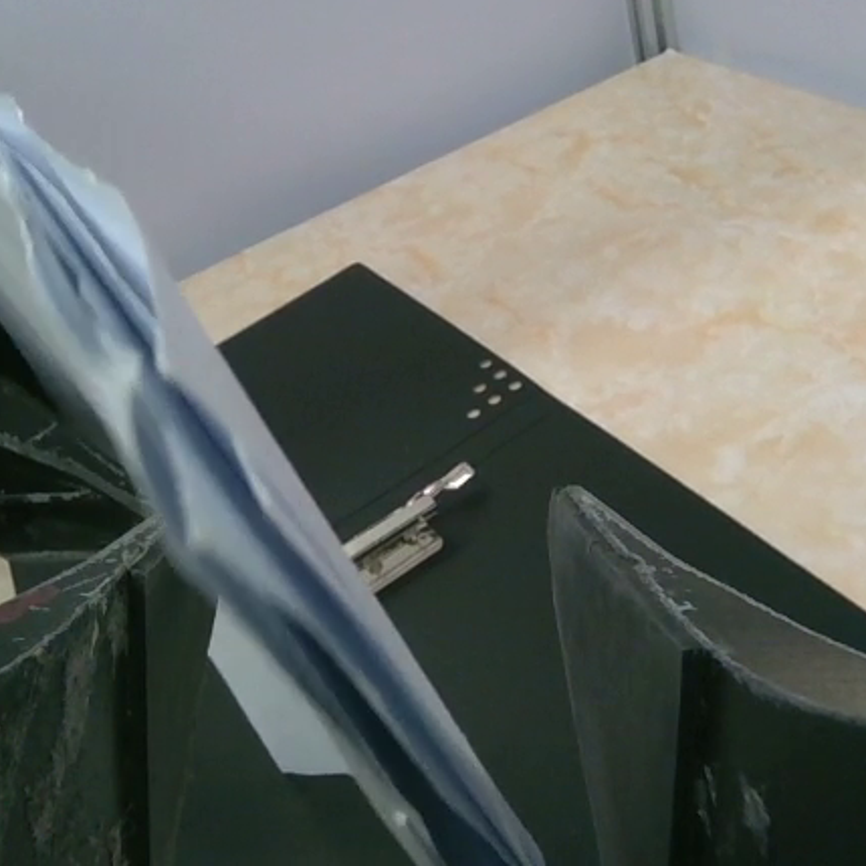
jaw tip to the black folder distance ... 15.3 in
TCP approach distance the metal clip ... 5.7 in
